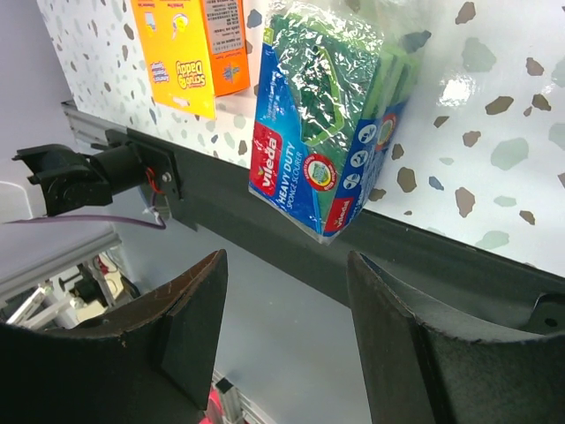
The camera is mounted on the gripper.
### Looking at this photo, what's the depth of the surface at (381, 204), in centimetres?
It's about 26.9 centimetres away.

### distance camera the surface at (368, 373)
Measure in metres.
0.113 metres from the camera.

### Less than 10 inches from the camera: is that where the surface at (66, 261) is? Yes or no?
no

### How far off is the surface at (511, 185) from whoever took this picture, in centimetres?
Somewhere near 20.0 centimetres.

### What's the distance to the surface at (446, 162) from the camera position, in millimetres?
The camera is 221 millimetres from the surface at (446, 162).

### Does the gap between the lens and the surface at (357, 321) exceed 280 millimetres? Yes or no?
no

